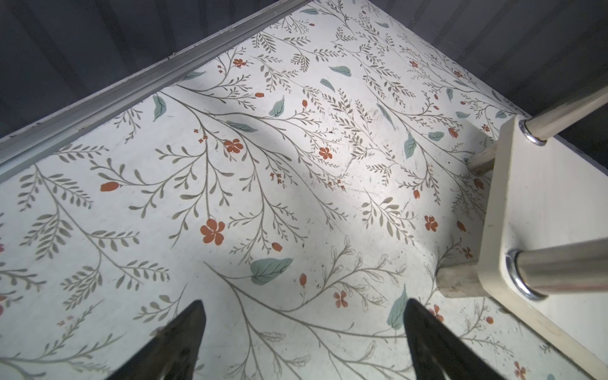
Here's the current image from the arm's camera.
What's the camera's distance to the surface at 430,328? Measure in inches. Tell me briefly. Answer: 3.0 inches, roughly.
What's the camera's distance to the surface at 516,79? Measure in inches. Tell me briefly. Answer: 15.0 inches, roughly.
What's the camera's distance to the surface at 64,155? Measure in inches. Tell me briefly. Answer: 6.2 inches, roughly.
What's the camera's distance to the surface at 490,17? Measure in inches. Tell me briefly. Answer: 14.0 inches, roughly.
